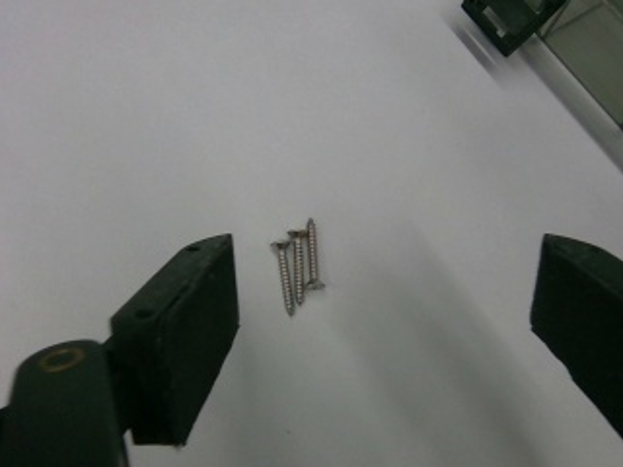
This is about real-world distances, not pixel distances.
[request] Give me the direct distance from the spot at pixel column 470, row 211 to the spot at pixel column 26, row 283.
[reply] That's roughly 150 mm.
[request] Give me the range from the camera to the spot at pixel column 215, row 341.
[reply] Somewhere near 86 mm.
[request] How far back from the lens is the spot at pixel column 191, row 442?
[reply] It's 131 mm away.
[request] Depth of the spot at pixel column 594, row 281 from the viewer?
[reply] Its depth is about 70 mm.
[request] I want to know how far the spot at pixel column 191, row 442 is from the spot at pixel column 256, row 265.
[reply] It's about 57 mm.
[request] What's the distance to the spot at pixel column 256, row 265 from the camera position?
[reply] Approximately 143 mm.
